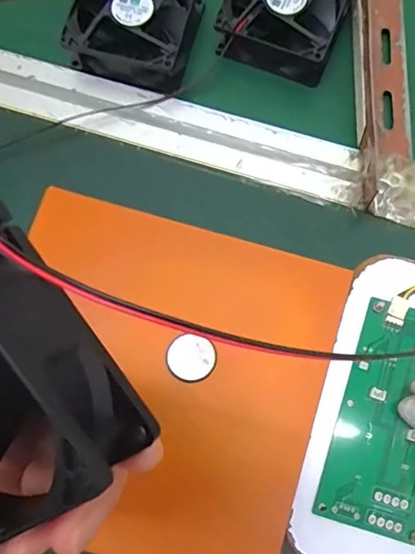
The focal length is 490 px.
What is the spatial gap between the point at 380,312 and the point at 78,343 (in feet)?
0.72

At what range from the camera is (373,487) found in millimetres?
261

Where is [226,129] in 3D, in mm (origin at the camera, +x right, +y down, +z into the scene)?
(15, -101, 363)

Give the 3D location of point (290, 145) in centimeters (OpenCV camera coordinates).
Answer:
(5.9, -9.0, 35.5)

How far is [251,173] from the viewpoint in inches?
13.83

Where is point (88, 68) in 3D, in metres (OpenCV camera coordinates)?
(-0.084, -0.147, 0.392)

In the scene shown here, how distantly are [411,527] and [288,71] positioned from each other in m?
0.32

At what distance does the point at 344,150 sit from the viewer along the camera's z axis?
0.35 meters

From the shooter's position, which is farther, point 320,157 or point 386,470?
point 320,157

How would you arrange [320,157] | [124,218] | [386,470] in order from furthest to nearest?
1. [320,157]
2. [124,218]
3. [386,470]

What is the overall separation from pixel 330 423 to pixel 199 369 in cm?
8.5

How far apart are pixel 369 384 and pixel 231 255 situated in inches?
4.71

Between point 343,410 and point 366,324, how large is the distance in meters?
0.06

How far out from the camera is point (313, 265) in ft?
1.02

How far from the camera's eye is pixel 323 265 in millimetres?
309

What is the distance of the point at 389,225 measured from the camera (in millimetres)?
332

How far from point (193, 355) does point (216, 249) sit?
0.07 metres

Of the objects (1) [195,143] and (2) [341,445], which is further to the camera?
(1) [195,143]

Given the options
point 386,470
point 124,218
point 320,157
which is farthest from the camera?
point 320,157

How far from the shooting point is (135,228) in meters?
0.32

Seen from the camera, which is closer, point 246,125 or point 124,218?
point 124,218

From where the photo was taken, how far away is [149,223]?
12.57 inches

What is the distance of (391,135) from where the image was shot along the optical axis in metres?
0.35
